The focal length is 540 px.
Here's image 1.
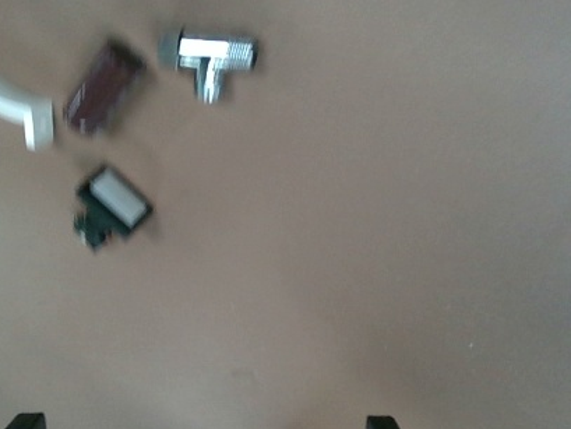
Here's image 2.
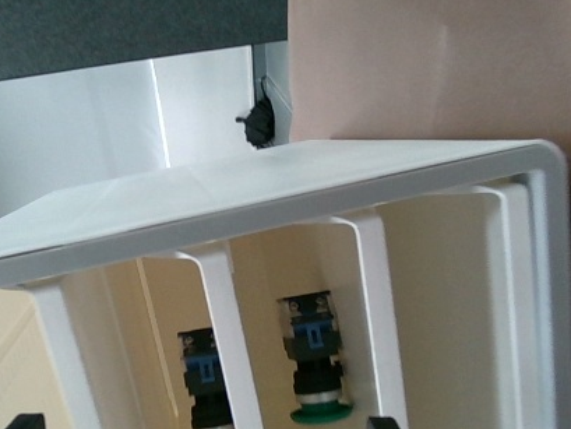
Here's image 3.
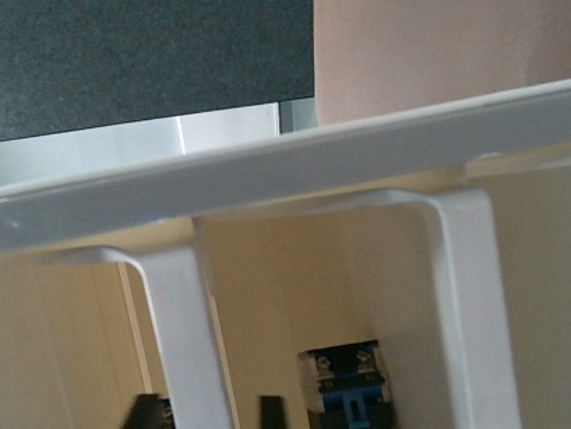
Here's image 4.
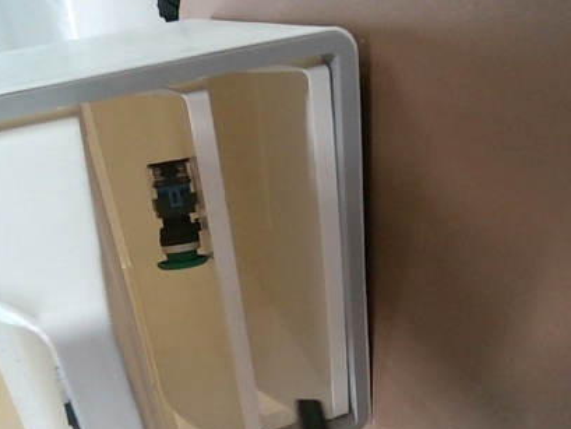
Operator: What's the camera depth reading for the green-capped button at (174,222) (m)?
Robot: Approximately 0.388 m
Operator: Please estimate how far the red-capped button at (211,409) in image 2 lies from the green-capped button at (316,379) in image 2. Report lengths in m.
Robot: Approximately 0.067 m
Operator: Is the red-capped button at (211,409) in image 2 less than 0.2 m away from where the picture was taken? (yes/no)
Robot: No
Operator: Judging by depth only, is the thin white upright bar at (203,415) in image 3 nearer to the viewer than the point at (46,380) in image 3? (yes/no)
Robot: Yes
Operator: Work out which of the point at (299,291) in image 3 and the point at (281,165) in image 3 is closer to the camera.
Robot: The point at (281,165) in image 3
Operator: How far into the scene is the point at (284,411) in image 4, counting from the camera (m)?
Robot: Approximately 0.407 m
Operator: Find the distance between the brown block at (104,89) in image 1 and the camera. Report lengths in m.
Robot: Approximately 0.338 m
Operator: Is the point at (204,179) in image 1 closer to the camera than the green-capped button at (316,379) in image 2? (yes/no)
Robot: No
